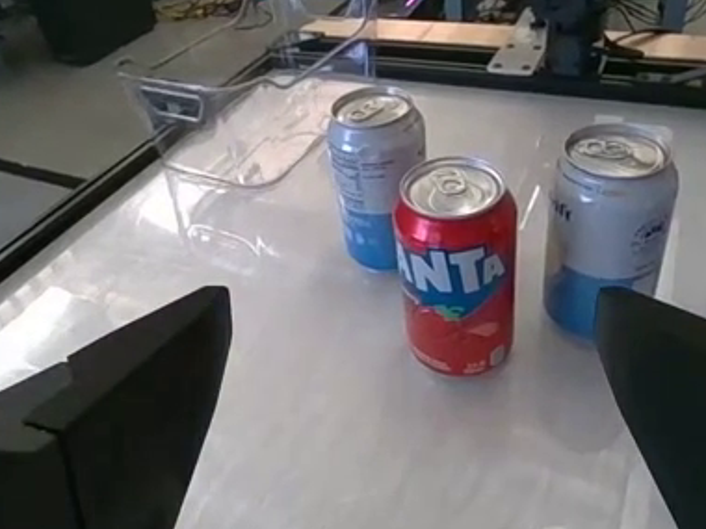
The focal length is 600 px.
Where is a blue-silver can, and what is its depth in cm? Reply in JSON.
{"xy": [376, 121], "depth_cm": 38.2}
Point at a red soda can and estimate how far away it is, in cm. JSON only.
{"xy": [456, 216], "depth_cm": 29.2}
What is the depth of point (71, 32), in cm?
341.4
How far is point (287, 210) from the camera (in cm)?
51.6
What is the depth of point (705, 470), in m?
0.079
